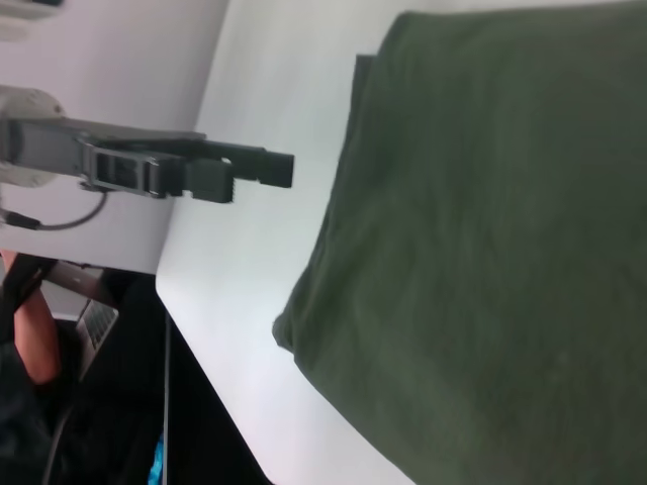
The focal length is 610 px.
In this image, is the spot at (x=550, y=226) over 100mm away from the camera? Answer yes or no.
Yes

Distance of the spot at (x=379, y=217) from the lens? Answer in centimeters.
31.8cm

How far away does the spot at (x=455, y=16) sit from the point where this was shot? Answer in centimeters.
31.2cm

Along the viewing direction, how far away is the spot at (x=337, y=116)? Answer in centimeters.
44.4cm

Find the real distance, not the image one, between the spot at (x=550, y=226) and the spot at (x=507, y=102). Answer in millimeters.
62mm

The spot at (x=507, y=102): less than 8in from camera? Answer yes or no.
No

